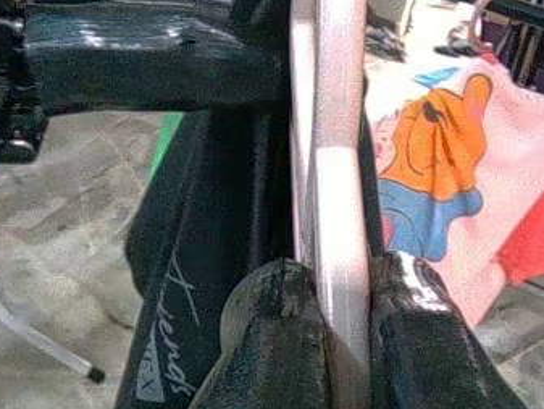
the spot at 339,406 range from camera:
7.3cm.
the spot at 468,246 z distance from camera:
78.3cm.
Euclidean the spot at 291,299–the spot at 391,159:
62.9cm.
Distance (the spot at 139,13, the spot at 418,314):
11.7cm.
line length the spot at 328,0 to the spot at 468,246:
74.1cm.
